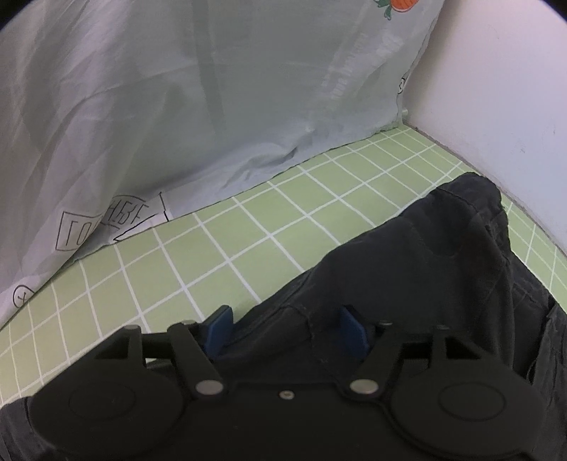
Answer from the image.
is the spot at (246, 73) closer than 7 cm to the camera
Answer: Nope
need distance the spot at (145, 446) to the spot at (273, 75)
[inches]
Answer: Approximately 8.7 in
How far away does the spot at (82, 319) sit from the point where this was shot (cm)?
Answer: Approximately 15.3 cm
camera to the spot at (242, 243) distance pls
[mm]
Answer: Approximately 202 mm
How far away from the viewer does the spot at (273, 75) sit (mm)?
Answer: Approximately 174 mm
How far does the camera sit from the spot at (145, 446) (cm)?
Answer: Approximately 3.2 cm
